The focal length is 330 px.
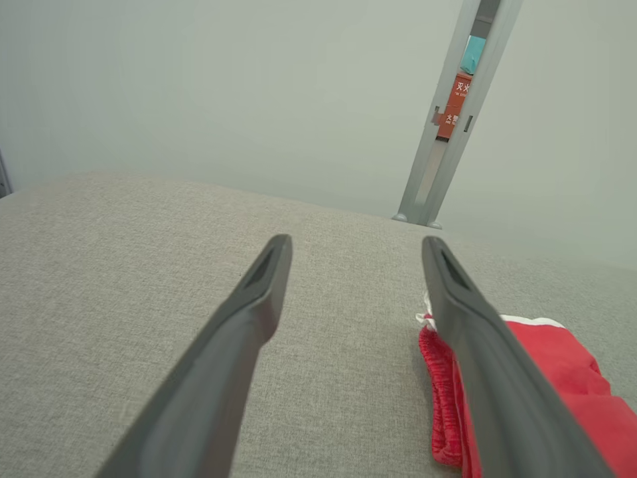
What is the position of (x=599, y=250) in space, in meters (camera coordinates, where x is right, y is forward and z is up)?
(0.753, 0.793, -0.033)

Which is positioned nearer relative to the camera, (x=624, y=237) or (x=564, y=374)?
(x=564, y=374)

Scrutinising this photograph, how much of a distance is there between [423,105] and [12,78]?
0.875 metres

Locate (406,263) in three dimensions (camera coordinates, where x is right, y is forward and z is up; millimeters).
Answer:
(102, 370, -28)

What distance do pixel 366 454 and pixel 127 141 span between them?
79.9cm

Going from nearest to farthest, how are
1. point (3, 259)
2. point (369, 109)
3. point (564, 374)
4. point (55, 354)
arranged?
point (564, 374)
point (55, 354)
point (3, 259)
point (369, 109)

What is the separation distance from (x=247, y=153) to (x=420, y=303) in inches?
22.09

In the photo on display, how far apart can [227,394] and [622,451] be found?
0.242m

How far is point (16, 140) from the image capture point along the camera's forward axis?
0.771 meters

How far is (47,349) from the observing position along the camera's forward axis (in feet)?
0.757

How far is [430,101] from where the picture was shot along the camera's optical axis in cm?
64.6

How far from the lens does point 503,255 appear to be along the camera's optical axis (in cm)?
43.5

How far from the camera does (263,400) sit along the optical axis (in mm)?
221

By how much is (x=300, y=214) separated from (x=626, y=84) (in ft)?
2.380

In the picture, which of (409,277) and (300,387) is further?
(409,277)

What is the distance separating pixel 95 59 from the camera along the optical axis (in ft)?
2.176

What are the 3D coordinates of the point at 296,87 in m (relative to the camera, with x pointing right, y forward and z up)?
(-0.045, 0.657, 0.309)

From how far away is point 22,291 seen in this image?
0.268 metres

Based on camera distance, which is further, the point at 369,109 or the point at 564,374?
the point at 369,109

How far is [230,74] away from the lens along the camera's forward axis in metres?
0.655

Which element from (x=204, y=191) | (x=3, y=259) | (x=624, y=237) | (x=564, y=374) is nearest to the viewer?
(x=564, y=374)

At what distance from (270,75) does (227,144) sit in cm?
18.0

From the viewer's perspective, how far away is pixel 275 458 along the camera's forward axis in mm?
195
